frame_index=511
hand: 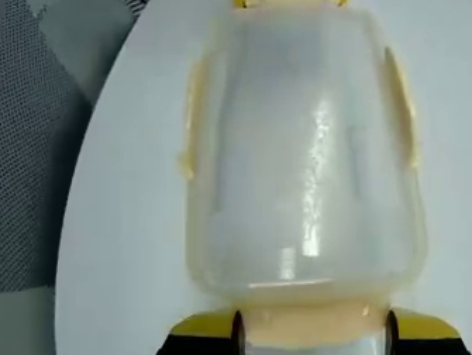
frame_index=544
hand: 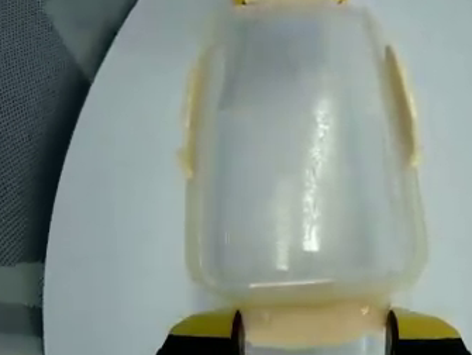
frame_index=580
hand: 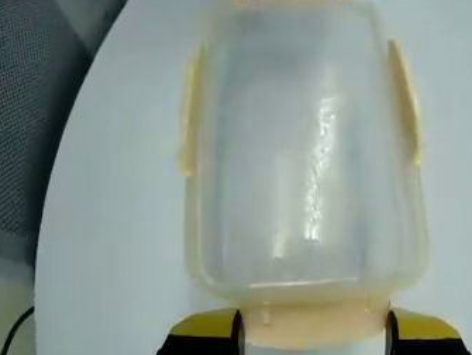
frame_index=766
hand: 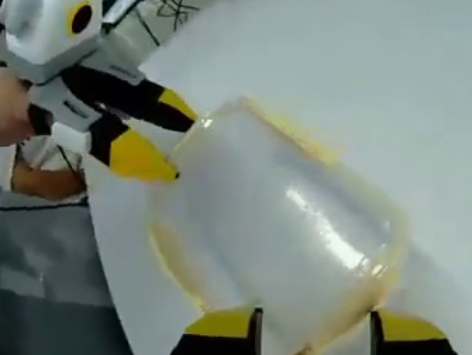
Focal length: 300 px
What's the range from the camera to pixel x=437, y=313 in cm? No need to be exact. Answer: Around 14 centimetres
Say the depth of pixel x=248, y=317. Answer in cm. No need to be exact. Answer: Around 10 centimetres
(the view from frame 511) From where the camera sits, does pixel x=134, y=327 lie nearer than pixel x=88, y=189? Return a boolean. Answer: True
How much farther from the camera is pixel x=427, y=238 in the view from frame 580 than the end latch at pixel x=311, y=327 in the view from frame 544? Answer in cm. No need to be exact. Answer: 8 centimetres
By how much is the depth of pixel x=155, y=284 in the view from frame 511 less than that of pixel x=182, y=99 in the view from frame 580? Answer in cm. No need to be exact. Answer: 4 centimetres
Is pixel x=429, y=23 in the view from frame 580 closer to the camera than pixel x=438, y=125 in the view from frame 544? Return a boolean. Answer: False
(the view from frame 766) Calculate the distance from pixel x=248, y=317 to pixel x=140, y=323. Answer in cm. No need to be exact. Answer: Around 23 centimetres
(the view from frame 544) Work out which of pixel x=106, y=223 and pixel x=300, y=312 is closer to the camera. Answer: Pixel x=300, y=312
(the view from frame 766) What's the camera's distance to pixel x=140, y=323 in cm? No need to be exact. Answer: Around 28 centimetres
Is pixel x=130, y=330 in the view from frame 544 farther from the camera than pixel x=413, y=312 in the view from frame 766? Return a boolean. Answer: True
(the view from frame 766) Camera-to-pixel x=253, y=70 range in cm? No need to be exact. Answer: Around 37 centimetres
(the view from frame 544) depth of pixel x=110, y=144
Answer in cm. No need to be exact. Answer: Around 25 centimetres
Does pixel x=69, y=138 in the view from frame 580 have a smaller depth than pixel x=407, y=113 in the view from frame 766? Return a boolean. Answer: False
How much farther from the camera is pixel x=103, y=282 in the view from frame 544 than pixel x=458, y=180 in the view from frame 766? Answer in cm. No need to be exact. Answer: 4 centimetres
